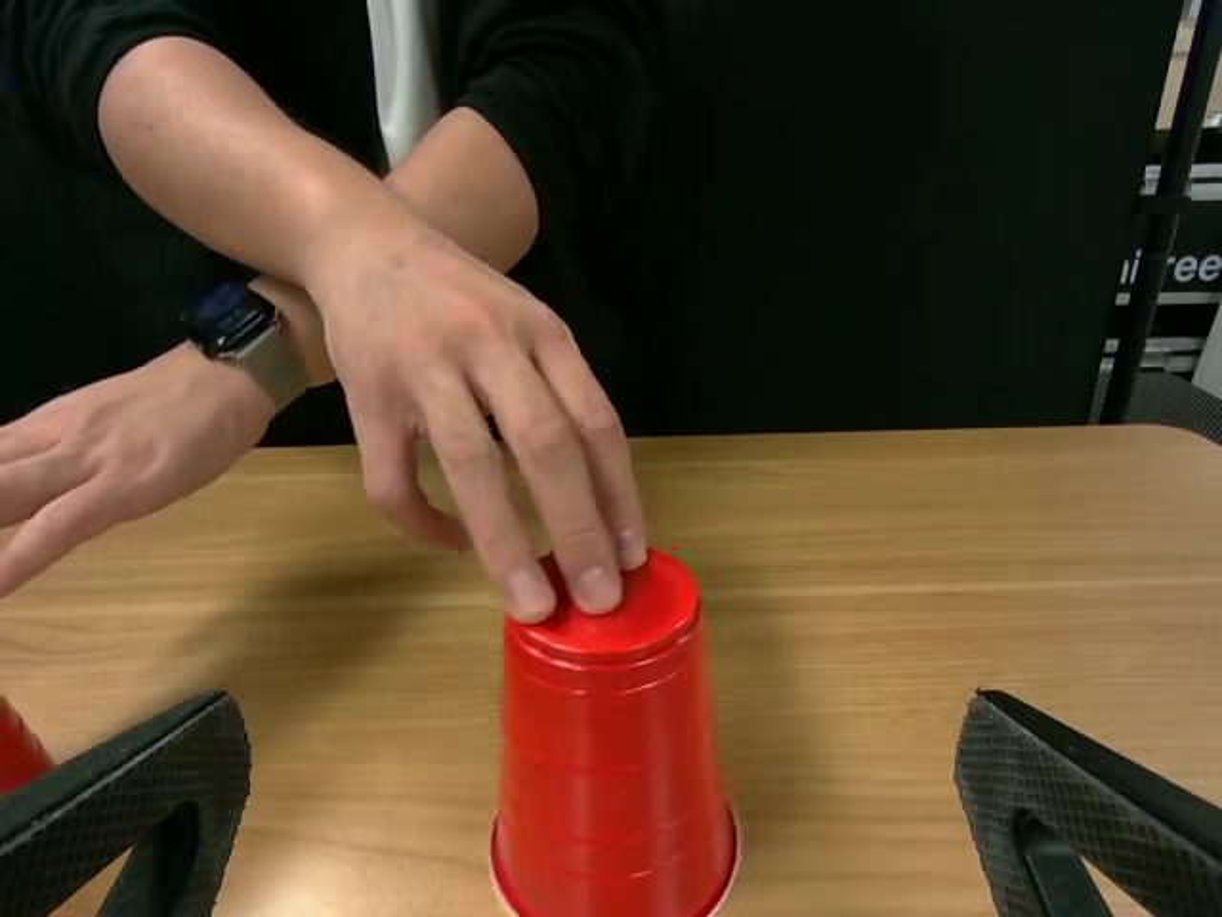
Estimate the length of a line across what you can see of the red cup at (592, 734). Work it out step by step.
Real size: about 6.9 cm
Endpoints: (505, 734), (715, 734)
Size in the image = 715 - 505 = 210 px
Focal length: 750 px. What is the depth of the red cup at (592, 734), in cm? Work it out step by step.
Distance from the camera = focal length * real size / size in the image = 750 * 6.9 / 210 = 24.6 cm
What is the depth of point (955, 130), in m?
0.732
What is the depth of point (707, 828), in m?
0.247
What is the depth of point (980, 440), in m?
0.604
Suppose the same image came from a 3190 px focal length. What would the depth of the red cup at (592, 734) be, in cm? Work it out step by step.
Distance from the camera = focal length * real size / size in the image = 3190 * 6.9 / 210 = 104.8 cm
